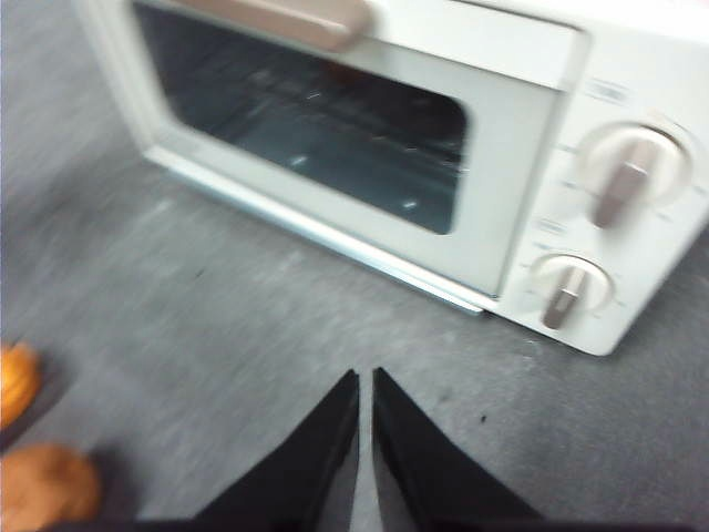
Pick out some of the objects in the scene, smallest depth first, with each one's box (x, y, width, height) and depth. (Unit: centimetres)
1. white toaster oven: [78, 0, 631, 355]; 21.1 cm
2. brown round bread: [0, 443, 101, 89]; 22.6 cm
3. orange pumpkin: [0, 342, 41, 86]; 28.7 cm

